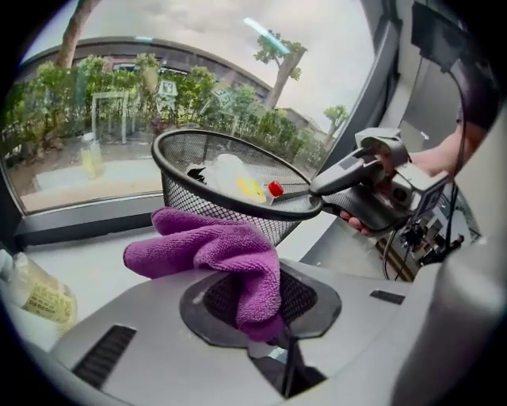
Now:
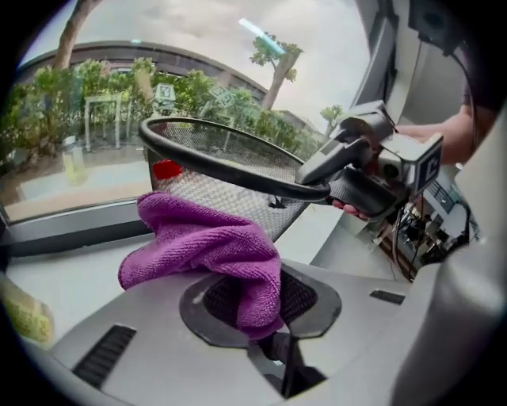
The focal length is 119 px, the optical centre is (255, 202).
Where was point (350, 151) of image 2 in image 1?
moved
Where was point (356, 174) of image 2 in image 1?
moved
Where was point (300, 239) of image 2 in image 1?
[303, 232]
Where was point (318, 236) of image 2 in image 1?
[319, 231]
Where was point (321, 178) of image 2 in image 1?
moved
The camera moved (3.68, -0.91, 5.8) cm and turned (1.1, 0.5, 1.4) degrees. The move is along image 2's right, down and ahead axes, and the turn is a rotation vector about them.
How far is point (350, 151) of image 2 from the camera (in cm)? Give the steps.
Same point in image 1: it moved, so can't triangulate
Depth ≈ 10.9 cm
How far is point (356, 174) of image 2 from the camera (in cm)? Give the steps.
Same point in image 1: it moved, so can't triangulate
Depth ≈ 12.5 cm
